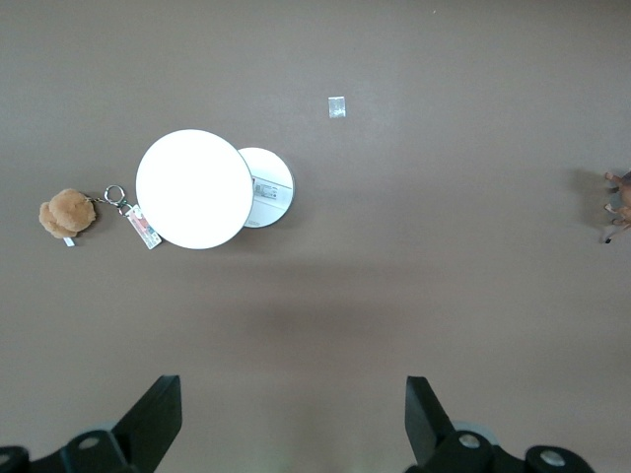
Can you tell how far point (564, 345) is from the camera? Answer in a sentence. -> Point (564, 345) has a depth from the camera of 0.633 m.
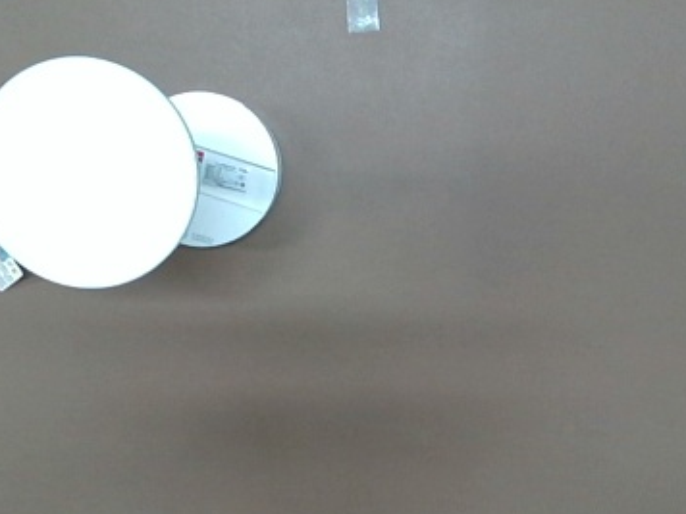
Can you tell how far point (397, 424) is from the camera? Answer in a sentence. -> Point (397, 424) has a depth from the camera of 0.626 m.
